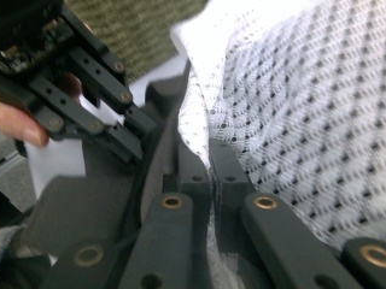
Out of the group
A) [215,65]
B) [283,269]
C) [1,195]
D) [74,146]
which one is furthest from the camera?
[1,195]

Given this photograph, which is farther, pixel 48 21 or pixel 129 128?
pixel 129 128

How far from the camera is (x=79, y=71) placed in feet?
0.536

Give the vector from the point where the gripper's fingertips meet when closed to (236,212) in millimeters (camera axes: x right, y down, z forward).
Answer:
(10, 14, -33)

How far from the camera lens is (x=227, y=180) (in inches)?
3.24

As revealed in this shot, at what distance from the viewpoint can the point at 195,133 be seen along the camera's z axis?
0.105m

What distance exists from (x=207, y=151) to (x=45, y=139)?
4.34 inches

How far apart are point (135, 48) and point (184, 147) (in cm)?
20.9

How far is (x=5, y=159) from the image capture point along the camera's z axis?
1.306m

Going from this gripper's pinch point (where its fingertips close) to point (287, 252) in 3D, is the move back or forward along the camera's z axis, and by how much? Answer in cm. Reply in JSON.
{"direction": "back", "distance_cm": 5.9}

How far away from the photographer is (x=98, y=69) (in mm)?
162

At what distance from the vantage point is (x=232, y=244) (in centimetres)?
8.1

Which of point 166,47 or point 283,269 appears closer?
point 283,269

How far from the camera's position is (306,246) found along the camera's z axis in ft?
0.182

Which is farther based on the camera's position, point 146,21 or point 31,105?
point 146,21

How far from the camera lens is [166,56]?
29.9 centimetres

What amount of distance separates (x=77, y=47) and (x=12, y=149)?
1.491m

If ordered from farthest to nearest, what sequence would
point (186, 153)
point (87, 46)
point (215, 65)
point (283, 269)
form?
point (87, 46) > point (215, 65) > point (186, 153) > point (283, 269)

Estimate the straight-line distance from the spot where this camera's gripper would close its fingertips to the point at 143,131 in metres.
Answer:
0.078

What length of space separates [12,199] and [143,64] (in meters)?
1.201

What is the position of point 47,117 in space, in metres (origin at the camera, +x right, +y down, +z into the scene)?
(-0.084, -0.016, 0.146)

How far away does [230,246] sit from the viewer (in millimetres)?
81

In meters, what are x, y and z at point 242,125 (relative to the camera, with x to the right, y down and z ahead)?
(0.024, -0.009, 0.130)

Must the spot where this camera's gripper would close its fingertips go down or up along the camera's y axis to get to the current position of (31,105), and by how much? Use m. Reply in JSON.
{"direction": "up", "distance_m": 0.029}

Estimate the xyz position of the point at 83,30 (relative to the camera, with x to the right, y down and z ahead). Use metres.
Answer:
(-0.069, -0.072, 0.160)

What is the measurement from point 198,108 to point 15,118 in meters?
0.117

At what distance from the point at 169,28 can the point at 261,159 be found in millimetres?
216
